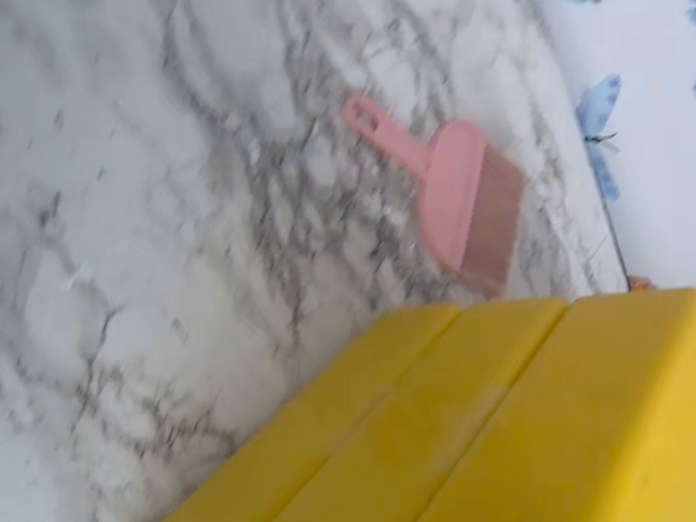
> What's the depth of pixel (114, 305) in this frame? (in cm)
I'd estimate 30.7 cm.
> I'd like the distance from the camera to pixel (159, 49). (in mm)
Approximately 332 mm.
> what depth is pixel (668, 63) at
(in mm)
Roughly 524 mm from the viewpoint.
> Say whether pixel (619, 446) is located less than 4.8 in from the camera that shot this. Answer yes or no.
No
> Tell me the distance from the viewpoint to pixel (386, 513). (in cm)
Somewhere near 21.4 cm.
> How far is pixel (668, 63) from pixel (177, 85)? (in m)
Around 0.453 m.
